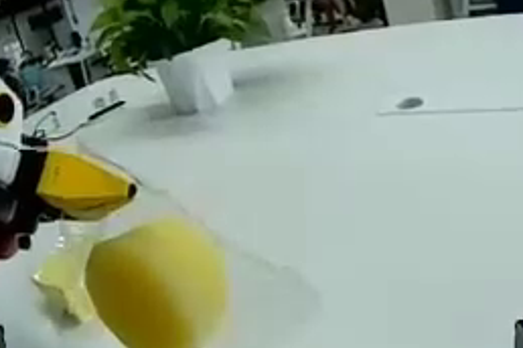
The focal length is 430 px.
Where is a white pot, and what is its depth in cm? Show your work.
Location: (197, 77)
Edge pixels: (166, 93), (227, 71)
Size in the image = sqrt((227 - 166)^2 + (93 - 71)^2) = 65 px
True size: about 13.4 cm
Depth = focal length * true size / size in the image = 430 * 13.4 / 65 = 88.6 cm
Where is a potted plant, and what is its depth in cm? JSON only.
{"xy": [173, 23], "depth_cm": 75.0}
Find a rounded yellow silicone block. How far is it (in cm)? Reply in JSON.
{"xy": [157, 280], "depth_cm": 18.7}
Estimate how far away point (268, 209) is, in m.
0.449
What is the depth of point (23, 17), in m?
5.415
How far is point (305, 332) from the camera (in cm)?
27.8
